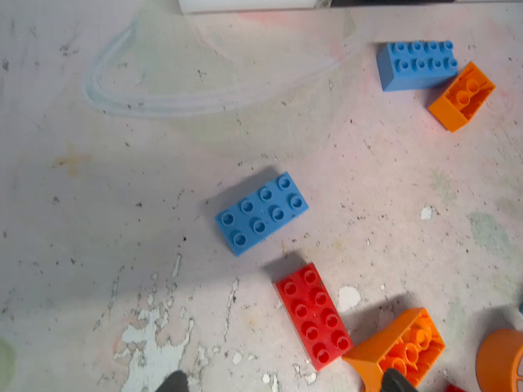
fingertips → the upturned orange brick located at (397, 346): 13.8 cm.
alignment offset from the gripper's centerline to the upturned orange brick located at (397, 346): Right 8.2 cm, down 8.0 cm.
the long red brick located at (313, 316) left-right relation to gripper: Right.
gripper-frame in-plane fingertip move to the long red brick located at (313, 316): Right 2.1 cm, down 5.9 cm.
